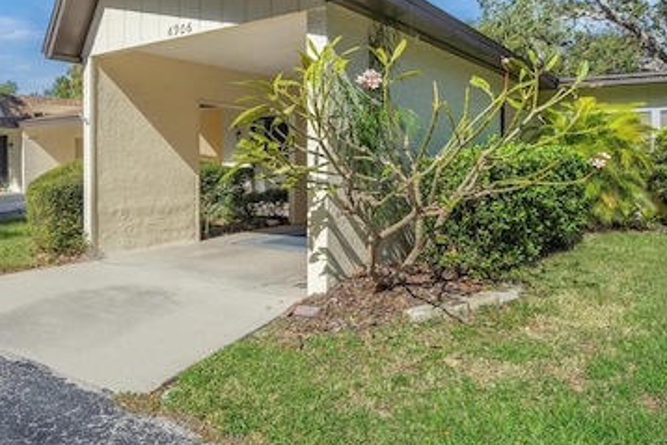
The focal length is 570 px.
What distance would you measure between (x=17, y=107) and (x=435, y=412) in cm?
2433

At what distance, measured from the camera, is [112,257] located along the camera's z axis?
8103 mm

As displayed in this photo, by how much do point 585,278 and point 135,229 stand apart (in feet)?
20.2

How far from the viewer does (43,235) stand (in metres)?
7.86

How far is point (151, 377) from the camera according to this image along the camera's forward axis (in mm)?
4059

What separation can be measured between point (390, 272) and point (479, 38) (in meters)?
4.00

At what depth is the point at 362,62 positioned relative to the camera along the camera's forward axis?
19.5ft

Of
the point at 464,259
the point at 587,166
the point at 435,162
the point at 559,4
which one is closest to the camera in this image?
the point at 435,162

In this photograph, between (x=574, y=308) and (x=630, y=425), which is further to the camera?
(x=574, y=308)

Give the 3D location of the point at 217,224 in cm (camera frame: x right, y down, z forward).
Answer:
(-233, 2, 1112)

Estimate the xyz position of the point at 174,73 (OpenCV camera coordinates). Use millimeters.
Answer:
(-2573, -2402, 8715)

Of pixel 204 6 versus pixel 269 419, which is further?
pixel 204 6

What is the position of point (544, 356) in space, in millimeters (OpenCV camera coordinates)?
(1496, 940, 4340)

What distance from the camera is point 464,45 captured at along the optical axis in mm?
7730

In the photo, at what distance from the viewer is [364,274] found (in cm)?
594

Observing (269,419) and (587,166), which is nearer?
(269,419)

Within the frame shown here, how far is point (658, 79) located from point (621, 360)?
9.31 meters

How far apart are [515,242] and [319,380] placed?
3.16 m

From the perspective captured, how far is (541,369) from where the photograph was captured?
4.14 metres

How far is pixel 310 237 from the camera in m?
5.79

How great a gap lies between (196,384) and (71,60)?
6.60 m

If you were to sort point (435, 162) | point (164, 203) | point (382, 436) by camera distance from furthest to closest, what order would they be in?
point (164, 203), point (435, 162), point (382, 436)

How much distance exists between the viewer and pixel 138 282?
6.65 meters
